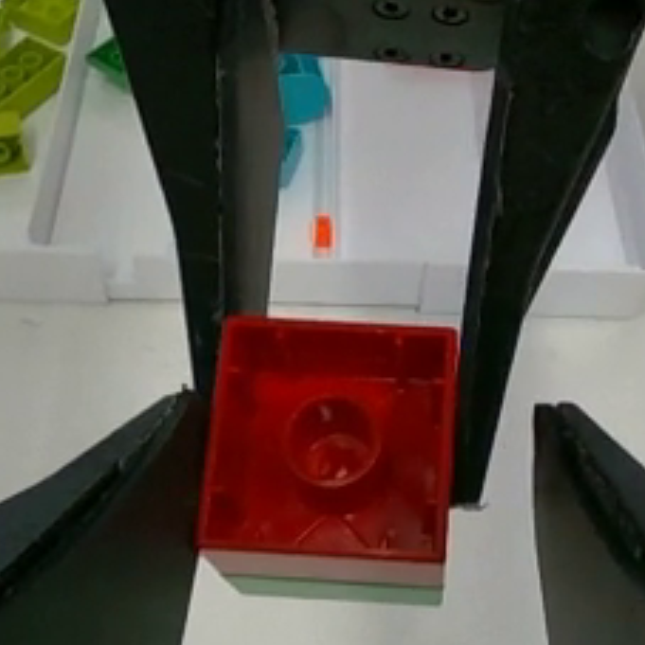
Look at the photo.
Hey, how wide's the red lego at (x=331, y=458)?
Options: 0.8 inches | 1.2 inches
1.2 inches
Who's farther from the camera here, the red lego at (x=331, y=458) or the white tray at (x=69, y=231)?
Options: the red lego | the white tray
the white tray
